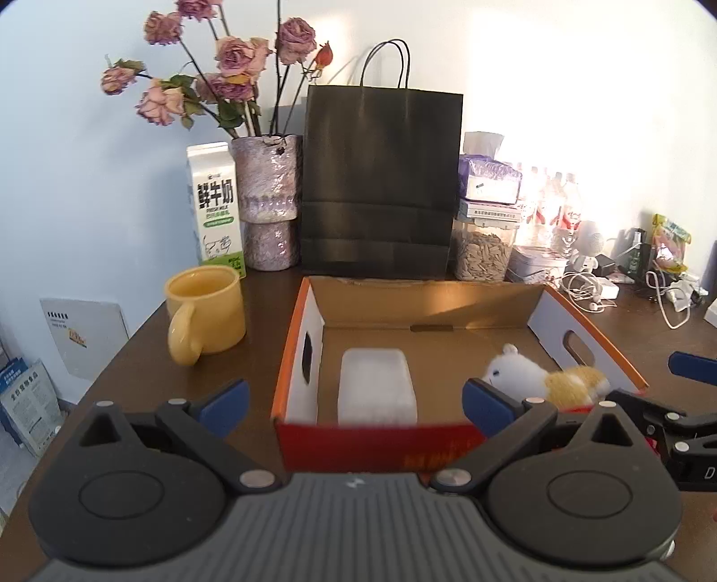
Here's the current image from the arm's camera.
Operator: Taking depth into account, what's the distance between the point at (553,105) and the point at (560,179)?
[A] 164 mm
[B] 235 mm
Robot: A
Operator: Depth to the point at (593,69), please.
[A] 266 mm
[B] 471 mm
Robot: B
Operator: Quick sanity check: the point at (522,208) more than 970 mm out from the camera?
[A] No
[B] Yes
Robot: A
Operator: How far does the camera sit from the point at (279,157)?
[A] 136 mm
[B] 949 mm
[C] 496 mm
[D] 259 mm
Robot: C
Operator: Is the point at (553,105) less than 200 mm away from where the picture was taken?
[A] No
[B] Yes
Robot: A
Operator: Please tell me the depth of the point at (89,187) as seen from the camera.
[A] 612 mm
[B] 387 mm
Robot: A
